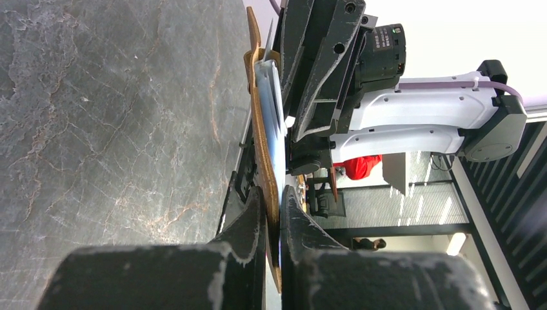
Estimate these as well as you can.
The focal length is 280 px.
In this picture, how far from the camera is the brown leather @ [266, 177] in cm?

11.7 centimeters

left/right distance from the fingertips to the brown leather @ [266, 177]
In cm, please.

Left: 0.3 centimeters

